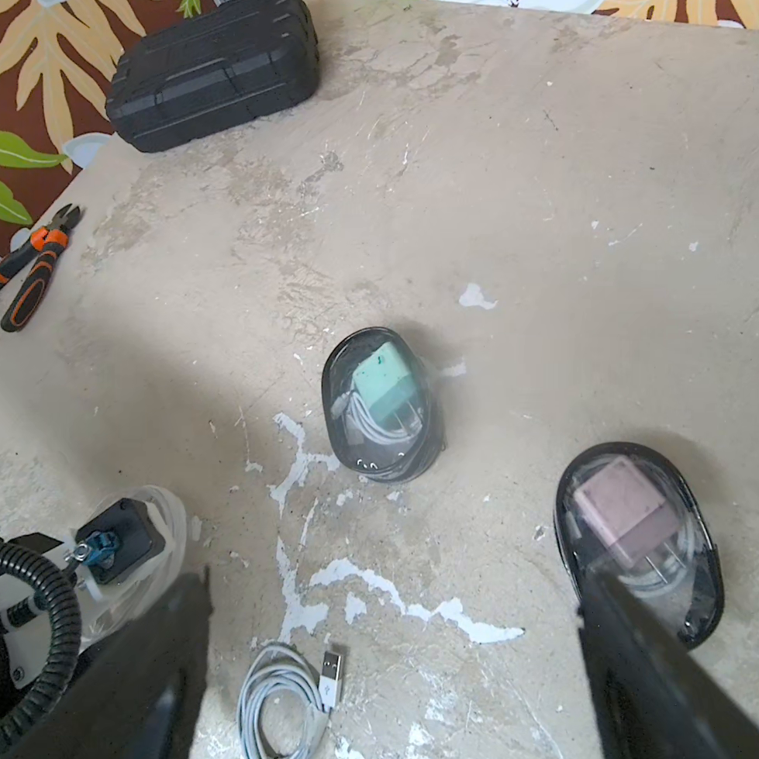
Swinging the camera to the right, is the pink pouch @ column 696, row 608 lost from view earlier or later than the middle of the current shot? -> later
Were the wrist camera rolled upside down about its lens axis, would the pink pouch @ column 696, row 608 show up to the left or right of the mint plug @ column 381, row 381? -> left
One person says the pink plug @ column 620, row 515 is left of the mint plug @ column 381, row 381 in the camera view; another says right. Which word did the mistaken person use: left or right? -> left
